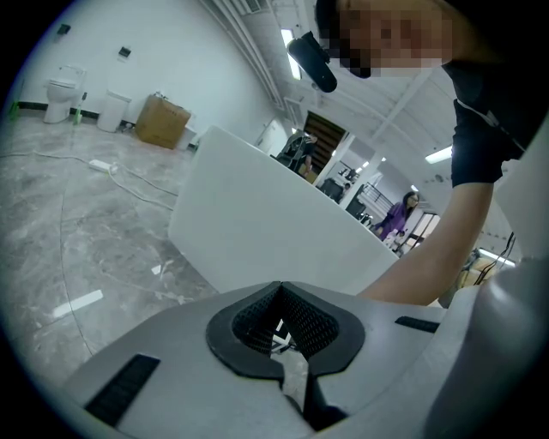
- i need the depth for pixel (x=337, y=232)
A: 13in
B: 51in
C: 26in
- A
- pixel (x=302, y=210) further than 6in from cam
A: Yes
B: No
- A
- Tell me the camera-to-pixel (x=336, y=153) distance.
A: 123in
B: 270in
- A
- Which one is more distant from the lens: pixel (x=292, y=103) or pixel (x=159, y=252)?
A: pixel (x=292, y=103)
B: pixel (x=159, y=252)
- A
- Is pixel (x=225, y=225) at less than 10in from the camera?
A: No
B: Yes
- A
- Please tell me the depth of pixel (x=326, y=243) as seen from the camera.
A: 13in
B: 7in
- A
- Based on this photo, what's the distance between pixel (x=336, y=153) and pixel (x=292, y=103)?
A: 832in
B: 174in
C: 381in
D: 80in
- D
